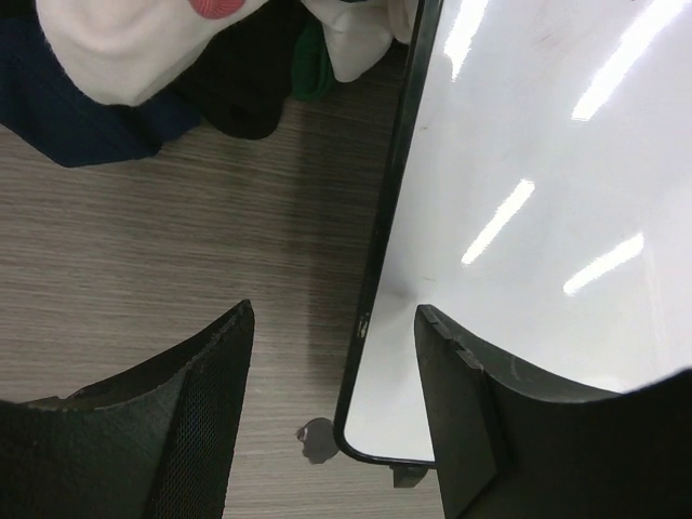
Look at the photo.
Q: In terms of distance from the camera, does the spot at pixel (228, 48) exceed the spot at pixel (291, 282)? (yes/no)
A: no
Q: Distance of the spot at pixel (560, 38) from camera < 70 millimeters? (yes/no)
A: no
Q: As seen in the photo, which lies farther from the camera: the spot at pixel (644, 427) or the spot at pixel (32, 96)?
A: the spot at pixel (32, 96)
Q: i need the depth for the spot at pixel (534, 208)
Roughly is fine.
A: 133 millimeters
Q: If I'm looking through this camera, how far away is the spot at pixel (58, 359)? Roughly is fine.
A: 219 millimeters
